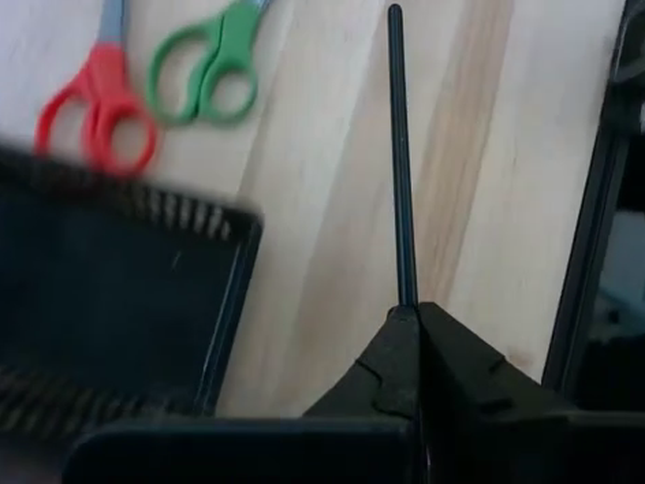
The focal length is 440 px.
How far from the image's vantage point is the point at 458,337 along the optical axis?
0.082 metres

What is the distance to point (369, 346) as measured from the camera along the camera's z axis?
80mm

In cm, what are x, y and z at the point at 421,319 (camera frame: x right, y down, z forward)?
(2.1, 1.7, 9.3)

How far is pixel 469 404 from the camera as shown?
0.200 feet

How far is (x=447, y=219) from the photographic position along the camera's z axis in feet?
0.788

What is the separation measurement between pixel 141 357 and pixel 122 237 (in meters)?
0.062

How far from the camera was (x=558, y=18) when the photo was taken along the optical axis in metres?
0.249

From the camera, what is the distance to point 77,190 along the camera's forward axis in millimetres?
219

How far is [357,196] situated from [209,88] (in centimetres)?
9.6

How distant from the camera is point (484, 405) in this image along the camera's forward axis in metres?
0.058

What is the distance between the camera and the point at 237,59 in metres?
0.239

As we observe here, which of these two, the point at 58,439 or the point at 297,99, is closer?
the point at 58,439

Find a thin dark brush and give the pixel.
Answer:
[398, 159]

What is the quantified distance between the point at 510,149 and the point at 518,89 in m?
0.036

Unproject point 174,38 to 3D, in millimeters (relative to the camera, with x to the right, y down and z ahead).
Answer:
(-77, -107, 243)

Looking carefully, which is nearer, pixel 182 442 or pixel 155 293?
pixel 182 442

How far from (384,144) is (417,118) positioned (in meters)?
0.024

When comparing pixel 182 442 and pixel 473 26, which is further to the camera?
pixel 473 26
